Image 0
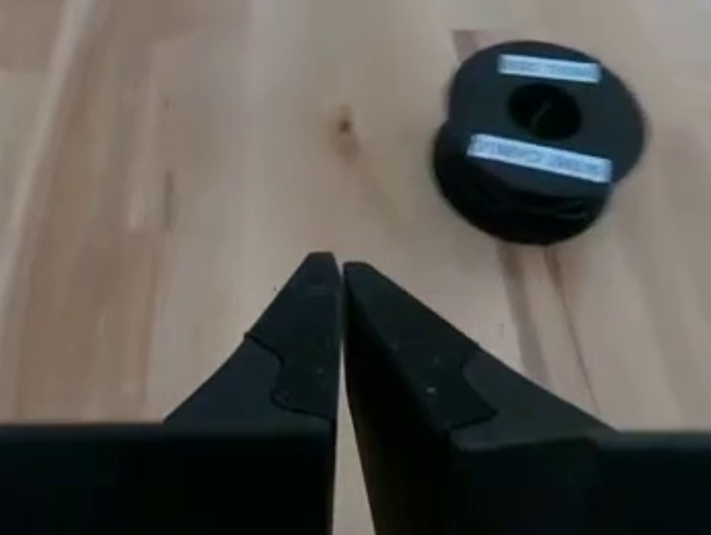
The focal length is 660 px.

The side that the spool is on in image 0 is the right.
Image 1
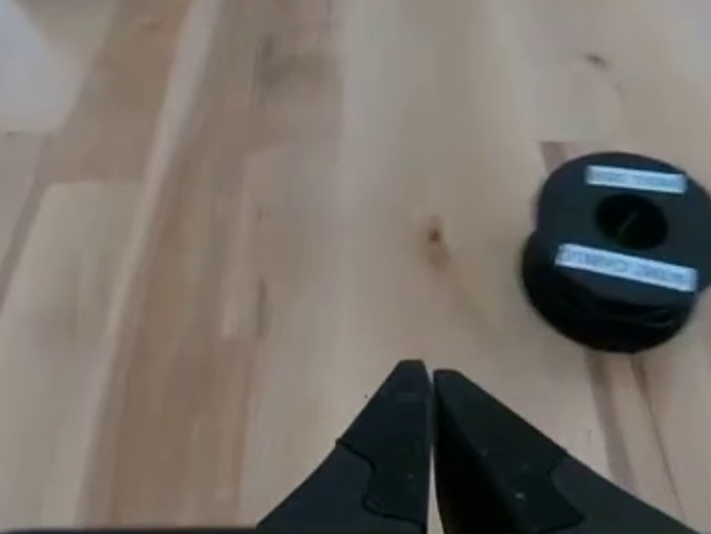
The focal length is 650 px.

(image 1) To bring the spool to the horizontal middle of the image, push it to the left.
